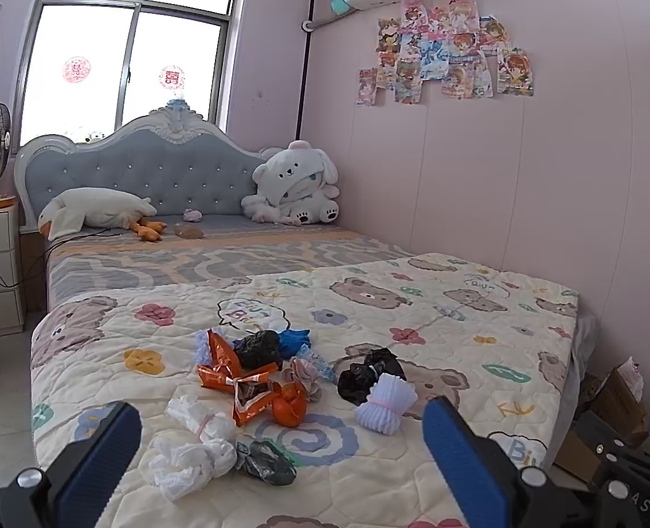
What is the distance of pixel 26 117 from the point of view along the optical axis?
147.9 centimetres

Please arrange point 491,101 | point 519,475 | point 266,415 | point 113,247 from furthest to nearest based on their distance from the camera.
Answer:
point 491,101 → point 113,247 → point 266,415 → point 519,475

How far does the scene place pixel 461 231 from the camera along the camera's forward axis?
6.138 ft

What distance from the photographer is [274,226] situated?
221.9 cm

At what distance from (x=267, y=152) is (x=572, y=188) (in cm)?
204.5

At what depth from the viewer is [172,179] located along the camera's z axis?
2063mm

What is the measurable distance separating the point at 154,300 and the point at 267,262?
0.65m

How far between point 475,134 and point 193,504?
6.595 feet

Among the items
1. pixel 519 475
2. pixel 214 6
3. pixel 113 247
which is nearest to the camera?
pixel 519 475

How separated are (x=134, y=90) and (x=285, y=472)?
2.54 metres

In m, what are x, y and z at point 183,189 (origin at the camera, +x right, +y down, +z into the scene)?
(-0.899, -0.503, 2.127)

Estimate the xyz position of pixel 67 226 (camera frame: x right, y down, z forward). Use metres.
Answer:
(-1.226, -0.220, 1.368)

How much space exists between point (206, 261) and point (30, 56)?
6.386 feet

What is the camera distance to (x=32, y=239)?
1.48 m

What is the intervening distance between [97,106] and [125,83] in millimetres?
253

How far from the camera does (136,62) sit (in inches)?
75.41

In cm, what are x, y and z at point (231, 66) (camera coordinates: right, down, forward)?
(-63.7, -149.5, 227.6)

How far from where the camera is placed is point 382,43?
207.8 cm

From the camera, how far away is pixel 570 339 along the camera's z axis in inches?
35.14

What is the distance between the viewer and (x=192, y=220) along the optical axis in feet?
6.55

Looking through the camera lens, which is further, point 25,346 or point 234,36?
point 234,36

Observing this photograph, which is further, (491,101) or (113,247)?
(491,101)

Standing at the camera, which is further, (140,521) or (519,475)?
(140,521)
